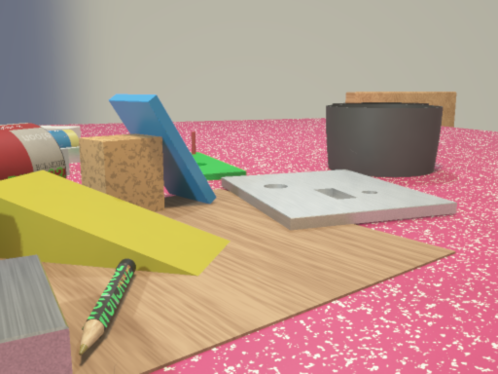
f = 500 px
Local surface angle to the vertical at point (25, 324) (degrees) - 90 deg
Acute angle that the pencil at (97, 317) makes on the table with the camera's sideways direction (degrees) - 87 deg
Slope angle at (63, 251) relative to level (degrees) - 90 deg
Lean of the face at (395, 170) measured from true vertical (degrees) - 7 deg
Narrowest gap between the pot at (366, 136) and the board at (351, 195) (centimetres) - 2.6 cm
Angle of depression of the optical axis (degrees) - 11 deg
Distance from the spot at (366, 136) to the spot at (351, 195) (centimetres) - 16.3 cm
